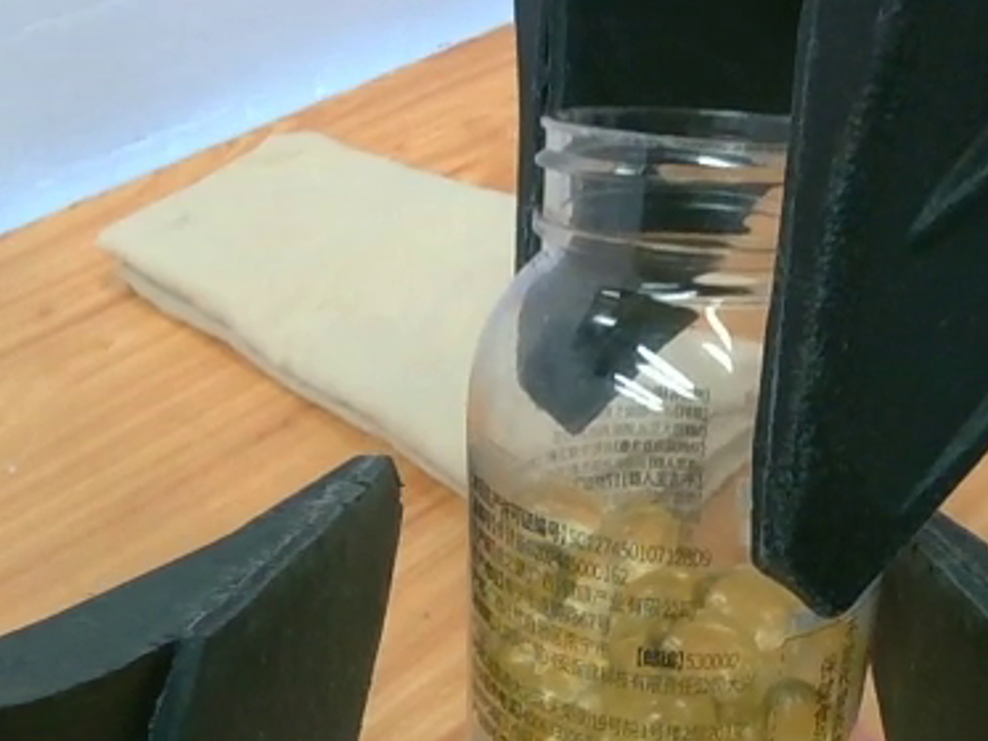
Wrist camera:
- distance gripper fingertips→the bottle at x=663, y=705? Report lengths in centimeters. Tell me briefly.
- 4.5 cm.
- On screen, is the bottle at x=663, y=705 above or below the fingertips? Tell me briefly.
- The bottle at x=663, y=705 appears below the fingertips in the picture.
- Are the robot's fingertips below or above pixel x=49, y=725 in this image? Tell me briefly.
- The robot's fingertips appear above pixel x=49, y=725 in the image.
